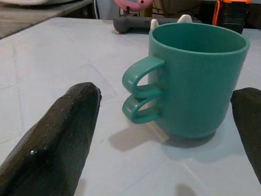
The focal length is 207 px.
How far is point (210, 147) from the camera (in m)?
0.196
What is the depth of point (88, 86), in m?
0.090
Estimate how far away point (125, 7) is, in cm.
53.1
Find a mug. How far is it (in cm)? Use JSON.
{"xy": [198, 78], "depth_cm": 15.3}
